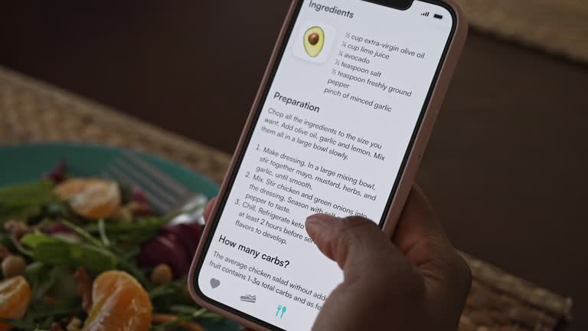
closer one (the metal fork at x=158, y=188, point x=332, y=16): Point x=332, y=16
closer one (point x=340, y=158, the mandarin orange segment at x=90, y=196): Point x=340, y=158
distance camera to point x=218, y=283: 57 centimetres
